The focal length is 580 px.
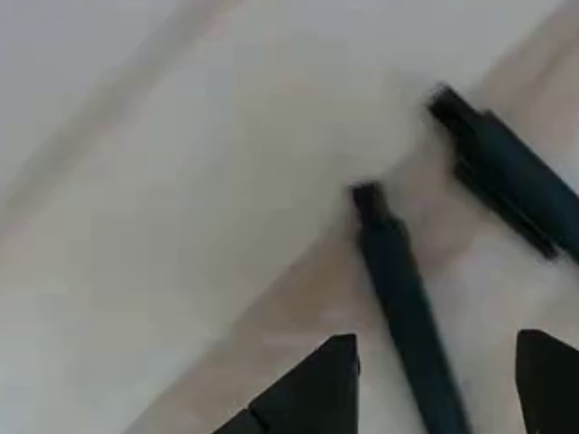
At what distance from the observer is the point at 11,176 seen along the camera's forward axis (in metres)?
0.119

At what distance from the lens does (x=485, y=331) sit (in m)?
0.126

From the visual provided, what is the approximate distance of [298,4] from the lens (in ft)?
0.376

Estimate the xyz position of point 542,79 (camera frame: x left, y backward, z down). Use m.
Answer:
(-0.054, -0.117, -0.029)

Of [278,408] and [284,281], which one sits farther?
[284,281]

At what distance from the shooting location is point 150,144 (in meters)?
0.119

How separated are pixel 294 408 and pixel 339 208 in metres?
0.055

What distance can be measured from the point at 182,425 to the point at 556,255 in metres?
0.090

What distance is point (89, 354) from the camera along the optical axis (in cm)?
12.5

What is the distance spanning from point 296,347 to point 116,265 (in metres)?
0.041

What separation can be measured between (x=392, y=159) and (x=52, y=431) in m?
0.092

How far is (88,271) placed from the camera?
0.402ft

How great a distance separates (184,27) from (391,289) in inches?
2.60

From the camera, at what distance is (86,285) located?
12.3cm

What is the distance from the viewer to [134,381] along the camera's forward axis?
4.98 inches

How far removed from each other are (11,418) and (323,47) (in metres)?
0.100

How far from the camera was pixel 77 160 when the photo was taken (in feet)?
0.390

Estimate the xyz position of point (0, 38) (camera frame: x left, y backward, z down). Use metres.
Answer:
(0.051, -0.115, -0.032)

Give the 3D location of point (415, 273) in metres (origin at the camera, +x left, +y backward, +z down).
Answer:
(-0.028, -0.122, 0.012)

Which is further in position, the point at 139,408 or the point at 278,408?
the point at 139,408

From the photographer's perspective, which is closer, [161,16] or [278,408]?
[278,408]
